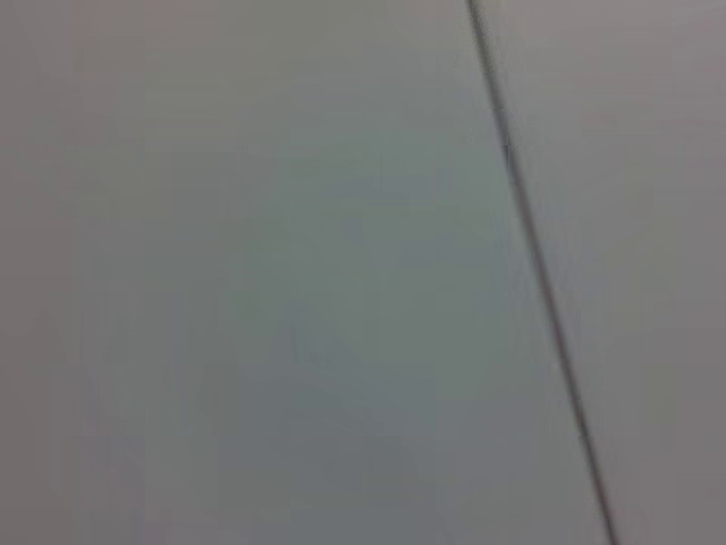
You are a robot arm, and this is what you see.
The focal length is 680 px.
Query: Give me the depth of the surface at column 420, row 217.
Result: 0.325 m
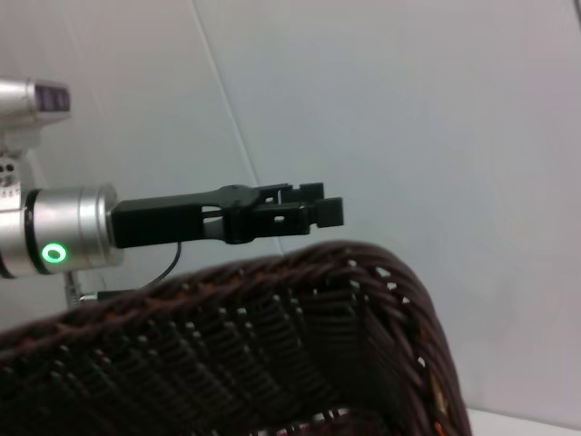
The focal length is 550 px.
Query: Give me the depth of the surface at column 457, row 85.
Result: 0.462 m
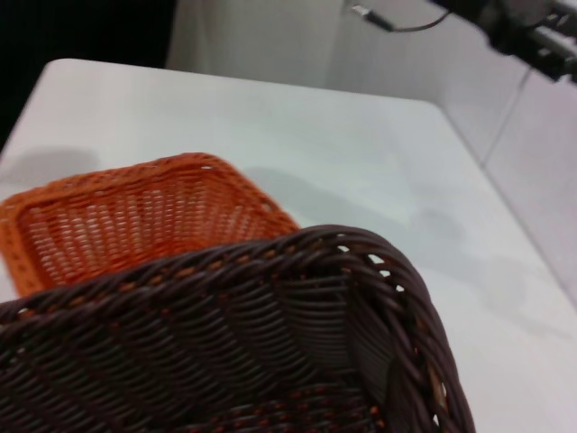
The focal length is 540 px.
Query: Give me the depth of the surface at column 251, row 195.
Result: 0.550 m
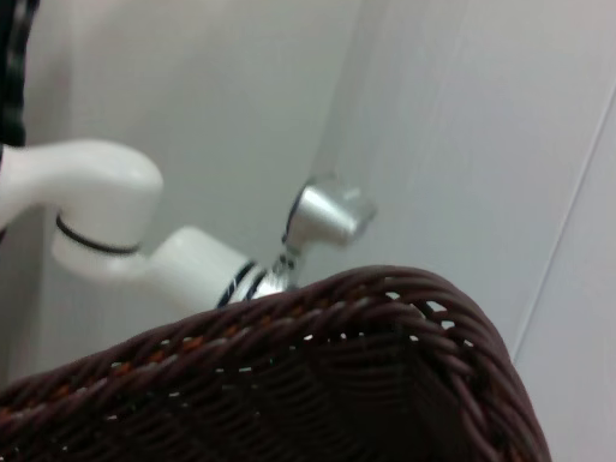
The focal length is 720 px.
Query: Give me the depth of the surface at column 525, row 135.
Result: 0.752 m
